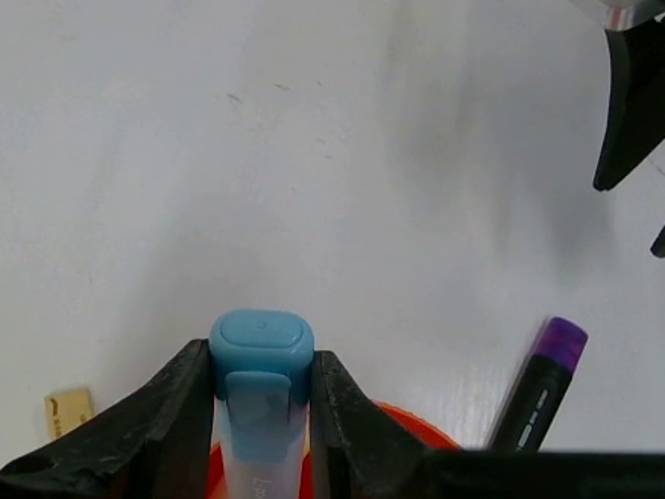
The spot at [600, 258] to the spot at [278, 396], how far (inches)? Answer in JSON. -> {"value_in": 14.4}
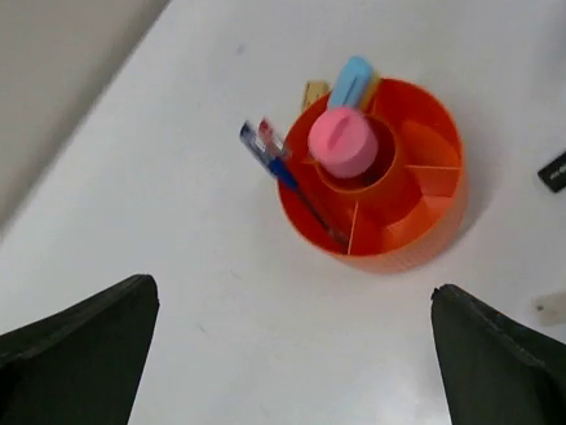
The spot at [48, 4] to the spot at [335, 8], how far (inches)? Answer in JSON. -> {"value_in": 12.5}
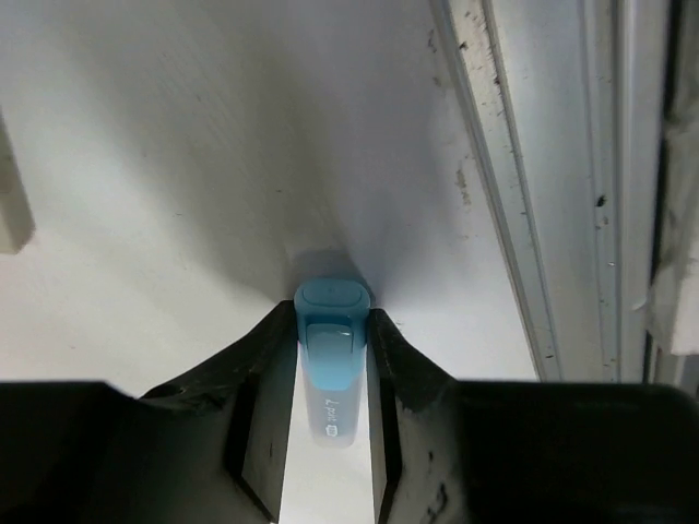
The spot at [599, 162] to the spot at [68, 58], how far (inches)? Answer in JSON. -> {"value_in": 5.1}
